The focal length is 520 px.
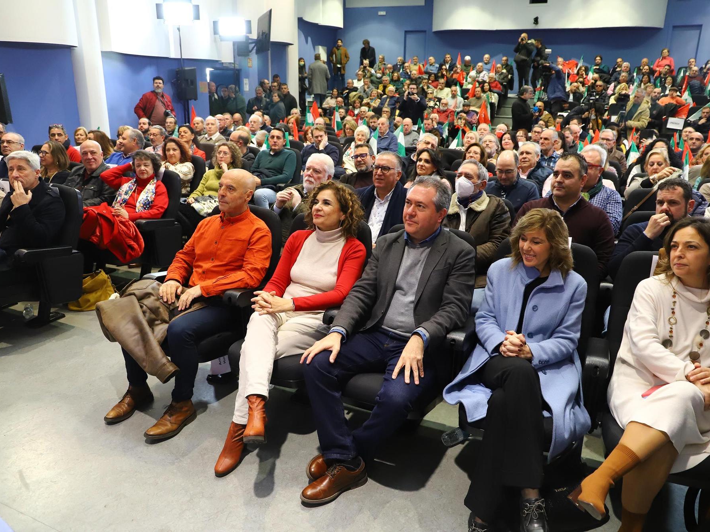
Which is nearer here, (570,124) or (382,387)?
(382,387)

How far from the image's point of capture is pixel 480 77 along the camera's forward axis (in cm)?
1185

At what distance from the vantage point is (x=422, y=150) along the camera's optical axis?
365 centimetres

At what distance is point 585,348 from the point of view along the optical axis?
2124mm

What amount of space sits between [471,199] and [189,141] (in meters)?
3.89

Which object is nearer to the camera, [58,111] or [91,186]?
[91,186]

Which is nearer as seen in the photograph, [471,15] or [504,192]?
[504,192]

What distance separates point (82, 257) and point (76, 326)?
0.55 meters

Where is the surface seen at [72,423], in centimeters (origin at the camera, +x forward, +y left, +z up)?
(250, 134, -75)

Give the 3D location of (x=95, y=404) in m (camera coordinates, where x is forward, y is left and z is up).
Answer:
(2.65, 1.31, -0.70)

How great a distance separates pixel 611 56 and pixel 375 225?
643 inches

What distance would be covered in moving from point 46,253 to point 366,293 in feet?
6.82

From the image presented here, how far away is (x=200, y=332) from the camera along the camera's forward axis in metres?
2.41

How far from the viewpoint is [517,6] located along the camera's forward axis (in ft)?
53.8

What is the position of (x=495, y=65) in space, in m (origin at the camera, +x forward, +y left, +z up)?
(13.69, -3.71, 5.29)

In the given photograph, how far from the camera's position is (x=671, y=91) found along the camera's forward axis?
1007 cm

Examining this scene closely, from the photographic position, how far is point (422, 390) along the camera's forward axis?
2.02 m

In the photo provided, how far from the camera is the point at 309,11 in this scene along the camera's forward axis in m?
15.9

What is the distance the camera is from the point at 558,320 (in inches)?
80.2

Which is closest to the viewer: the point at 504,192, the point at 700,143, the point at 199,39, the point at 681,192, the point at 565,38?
the point at 681,192

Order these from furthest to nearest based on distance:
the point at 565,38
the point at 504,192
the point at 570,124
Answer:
the point at 565,38 → the point at 570,124 → the point at 504,192

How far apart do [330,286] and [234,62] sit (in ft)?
38.6

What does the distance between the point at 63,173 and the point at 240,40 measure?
918 centimetres
